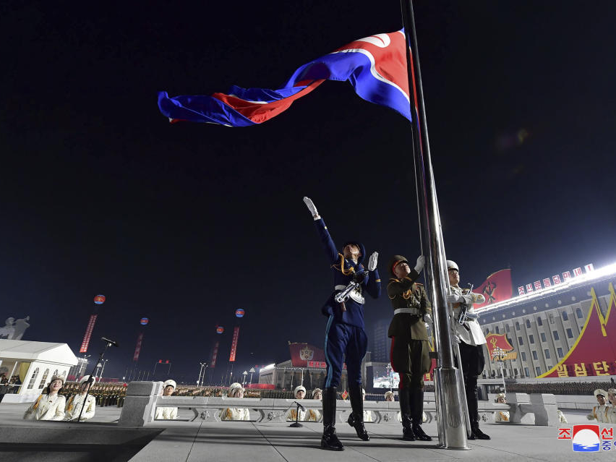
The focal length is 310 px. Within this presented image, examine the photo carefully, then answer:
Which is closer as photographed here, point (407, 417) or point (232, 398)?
point (407, 417)

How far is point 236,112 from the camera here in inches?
253

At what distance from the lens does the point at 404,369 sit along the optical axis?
4.27 metres

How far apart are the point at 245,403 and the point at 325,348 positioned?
18.6 ft

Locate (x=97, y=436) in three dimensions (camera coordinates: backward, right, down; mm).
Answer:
(-4656, -3039, 2980)

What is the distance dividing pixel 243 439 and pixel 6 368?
26852 mm

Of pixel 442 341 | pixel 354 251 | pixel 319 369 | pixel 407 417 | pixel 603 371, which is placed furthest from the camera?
pixel 319 369

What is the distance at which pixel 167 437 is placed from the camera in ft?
12.7

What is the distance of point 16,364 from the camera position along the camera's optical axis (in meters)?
20.6

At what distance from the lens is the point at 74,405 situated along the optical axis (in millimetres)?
8043

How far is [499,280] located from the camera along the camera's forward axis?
55321 mm

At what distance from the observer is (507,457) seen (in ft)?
8.03

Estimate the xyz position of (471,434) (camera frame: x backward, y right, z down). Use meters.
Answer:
(-3.78, 2.02, 2.51)

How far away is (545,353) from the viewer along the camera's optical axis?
44.7m

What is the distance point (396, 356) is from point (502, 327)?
59160mm

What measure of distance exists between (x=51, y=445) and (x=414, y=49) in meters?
8.06

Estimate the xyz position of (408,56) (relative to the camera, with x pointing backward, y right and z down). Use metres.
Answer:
(-4.92, 1.62, -2.78)

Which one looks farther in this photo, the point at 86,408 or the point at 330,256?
the point at 86,408

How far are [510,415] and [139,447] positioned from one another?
8771 millimetres

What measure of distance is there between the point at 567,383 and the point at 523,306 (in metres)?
13.0

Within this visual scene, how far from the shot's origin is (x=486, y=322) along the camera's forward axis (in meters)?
55.7

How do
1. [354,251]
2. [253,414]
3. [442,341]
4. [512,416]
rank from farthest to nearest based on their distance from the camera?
[253,414]
[512,416]
[354,251]
[442,341]

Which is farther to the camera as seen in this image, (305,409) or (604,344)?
(604,344)
